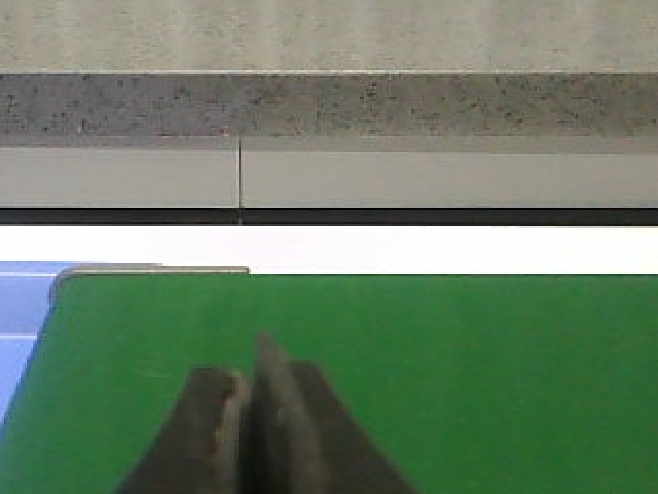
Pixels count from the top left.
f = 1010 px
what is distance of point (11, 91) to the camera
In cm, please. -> Approximately 55.0 centimetres.
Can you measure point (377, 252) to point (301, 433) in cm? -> approx 46.9 centimetres
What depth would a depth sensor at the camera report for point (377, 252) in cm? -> Depth: 56.7 centimetres.
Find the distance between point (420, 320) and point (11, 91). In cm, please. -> Just about 29.7 centimetres.
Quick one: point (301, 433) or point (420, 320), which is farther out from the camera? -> I think point (420, 320).
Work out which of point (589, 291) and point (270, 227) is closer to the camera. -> Closer: point (589, 291)
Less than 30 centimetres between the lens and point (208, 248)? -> No.
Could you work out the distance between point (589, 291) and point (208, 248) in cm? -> It's about 24.3 centimetres.
